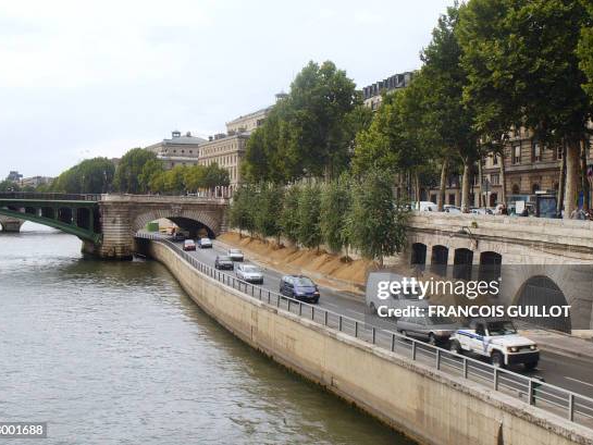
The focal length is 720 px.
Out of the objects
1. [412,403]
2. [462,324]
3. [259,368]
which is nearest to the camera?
[412,403]

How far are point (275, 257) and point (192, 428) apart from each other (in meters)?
48.2

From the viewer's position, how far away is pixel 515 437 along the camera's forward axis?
19199 mm

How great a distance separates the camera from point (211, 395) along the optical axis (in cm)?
3226

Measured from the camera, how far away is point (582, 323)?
32571mm

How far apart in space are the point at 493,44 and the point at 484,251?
477 inches

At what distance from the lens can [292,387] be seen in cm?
3288

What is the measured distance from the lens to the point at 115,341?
144 ft

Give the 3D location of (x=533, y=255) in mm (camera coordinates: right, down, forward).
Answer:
(12435, 1712, 37360)

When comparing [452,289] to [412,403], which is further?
[452,289]

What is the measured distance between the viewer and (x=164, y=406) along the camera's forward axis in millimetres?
30895

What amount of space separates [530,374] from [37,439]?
18326 millimetres

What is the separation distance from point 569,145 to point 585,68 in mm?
9248

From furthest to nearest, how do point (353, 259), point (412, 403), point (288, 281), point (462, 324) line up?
point (353, 259) > point (288, 281) > point (462, 324) > point (412, 403)

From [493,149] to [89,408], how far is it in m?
34.5

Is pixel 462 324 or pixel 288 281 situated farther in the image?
pixel 288 281

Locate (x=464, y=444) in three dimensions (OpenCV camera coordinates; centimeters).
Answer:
(504, 667, 2144)

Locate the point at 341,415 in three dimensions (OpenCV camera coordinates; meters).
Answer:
(1.79, 7.71, 28.61)

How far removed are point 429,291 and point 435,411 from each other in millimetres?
12972

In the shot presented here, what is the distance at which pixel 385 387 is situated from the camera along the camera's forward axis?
26589 mm

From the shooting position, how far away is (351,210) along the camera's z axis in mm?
55767

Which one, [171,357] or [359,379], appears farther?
[171,357]

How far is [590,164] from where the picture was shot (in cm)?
6006
